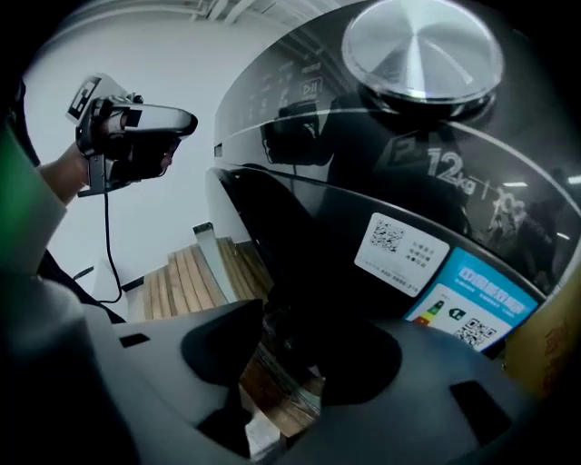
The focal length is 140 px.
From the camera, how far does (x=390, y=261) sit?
0.060 metres

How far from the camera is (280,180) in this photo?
108mm

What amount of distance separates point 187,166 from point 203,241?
28.52 inches

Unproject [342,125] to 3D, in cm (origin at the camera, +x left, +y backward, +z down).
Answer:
(-2.6, -5.6, -5.5)

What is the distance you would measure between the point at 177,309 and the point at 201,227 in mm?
837

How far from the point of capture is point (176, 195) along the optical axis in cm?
100.3

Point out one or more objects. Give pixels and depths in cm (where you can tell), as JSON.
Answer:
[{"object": "knob", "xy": [422, 46]}, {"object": "stickers", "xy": [401, 254], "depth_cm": 5.5}]

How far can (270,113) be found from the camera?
8.9 centimetres

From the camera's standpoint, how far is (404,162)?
4.2 cm

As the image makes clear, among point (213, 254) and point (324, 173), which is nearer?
point (324, 173)

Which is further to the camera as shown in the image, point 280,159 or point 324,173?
point 280,159

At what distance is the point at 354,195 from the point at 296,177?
0.045 meters

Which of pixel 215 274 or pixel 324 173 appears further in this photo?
pixel 215 274

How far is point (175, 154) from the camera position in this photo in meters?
0.866

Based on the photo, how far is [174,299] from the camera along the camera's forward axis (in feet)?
2.444

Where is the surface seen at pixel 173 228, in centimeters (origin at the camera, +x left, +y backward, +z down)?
(113.9, -108.5, -5.9)

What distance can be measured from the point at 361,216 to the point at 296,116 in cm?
7.6

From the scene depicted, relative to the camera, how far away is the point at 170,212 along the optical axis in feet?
3.331
